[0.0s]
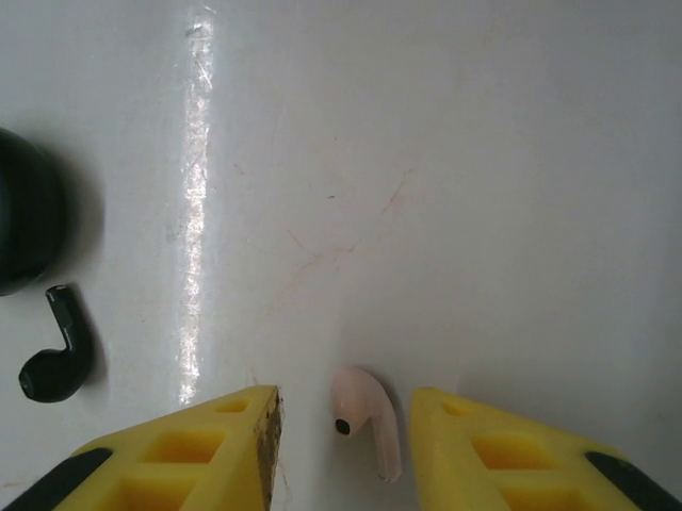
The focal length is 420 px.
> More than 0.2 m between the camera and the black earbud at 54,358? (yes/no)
no
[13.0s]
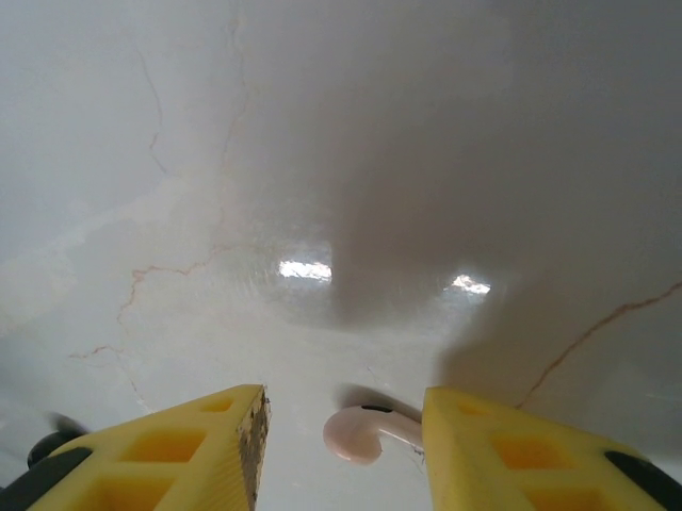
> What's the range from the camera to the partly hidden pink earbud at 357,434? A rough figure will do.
roughly 0.10 m
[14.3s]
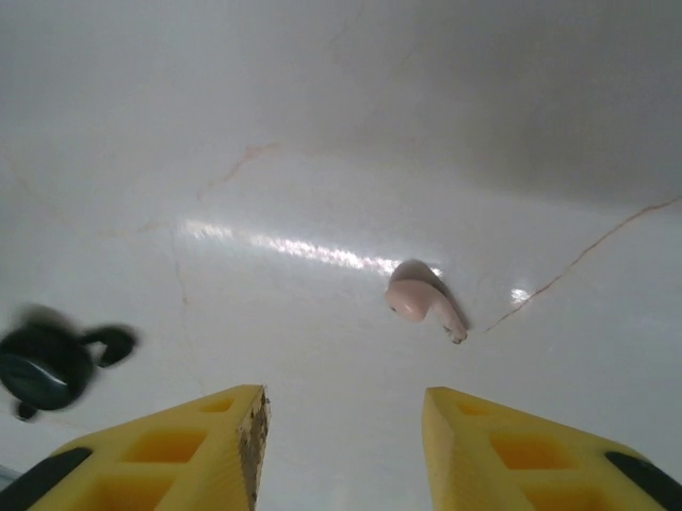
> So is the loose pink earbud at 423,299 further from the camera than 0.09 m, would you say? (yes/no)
yes
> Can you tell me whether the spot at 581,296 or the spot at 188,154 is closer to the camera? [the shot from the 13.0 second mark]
the spot at 581,296
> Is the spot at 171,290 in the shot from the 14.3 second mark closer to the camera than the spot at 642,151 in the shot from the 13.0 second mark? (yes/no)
no
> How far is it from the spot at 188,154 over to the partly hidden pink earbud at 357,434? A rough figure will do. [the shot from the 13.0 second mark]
roughly 0.08 m
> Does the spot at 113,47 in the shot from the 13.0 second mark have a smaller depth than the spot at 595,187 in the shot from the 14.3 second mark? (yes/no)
yes
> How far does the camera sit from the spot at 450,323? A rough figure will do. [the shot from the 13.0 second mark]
roughly 0.09 m
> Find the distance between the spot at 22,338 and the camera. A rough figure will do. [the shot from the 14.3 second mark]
roughly 0.20 m
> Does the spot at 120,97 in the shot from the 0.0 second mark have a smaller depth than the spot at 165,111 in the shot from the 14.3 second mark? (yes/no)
yes
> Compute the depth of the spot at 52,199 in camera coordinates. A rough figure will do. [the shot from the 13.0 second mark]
roughly 0.12 m
